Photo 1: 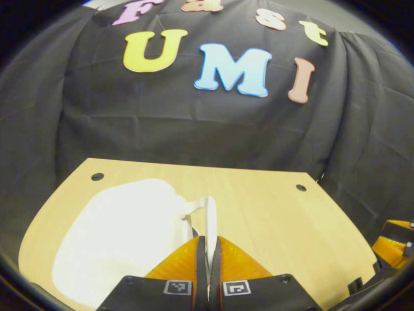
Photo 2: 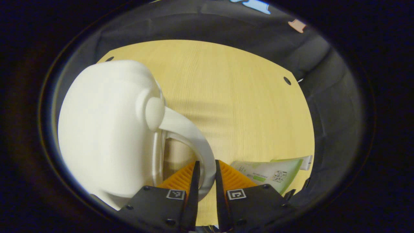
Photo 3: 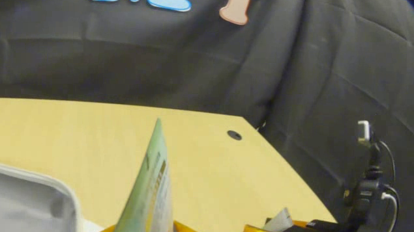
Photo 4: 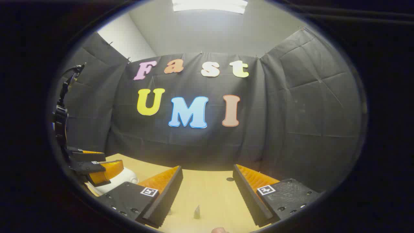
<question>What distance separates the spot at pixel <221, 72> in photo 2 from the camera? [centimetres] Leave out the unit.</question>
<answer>32.7</answer>
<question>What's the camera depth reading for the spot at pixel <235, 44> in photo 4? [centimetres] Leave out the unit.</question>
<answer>185.3</answer>
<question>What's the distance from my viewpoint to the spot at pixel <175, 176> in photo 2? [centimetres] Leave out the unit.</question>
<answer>9.8</answer>
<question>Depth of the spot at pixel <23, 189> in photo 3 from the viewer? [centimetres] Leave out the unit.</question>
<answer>23.5</answer>
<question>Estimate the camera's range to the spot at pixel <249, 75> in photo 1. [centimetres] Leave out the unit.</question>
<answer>83.2</answer>
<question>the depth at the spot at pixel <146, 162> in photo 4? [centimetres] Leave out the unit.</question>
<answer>73.3</answer>
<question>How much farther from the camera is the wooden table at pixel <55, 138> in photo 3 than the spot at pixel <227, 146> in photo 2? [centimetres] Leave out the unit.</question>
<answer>16.8</answer>
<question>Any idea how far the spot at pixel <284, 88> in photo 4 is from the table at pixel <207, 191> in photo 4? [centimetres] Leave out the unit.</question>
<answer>111.1</answer>
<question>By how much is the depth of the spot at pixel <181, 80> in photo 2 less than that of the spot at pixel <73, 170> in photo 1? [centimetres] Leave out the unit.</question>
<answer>70.9</answer>
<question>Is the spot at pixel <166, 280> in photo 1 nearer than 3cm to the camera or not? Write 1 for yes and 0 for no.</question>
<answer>0</answer>
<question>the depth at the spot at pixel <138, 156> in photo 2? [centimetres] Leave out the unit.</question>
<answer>7.8</answer>
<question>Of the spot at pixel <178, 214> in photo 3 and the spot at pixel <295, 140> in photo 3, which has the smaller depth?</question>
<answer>spot at pixel <178, 214> in photo 3</answer>
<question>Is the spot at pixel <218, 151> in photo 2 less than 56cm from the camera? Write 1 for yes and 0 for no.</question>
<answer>1</answer>
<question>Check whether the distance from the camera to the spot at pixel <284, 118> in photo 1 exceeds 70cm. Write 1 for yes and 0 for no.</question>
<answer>1</answer>
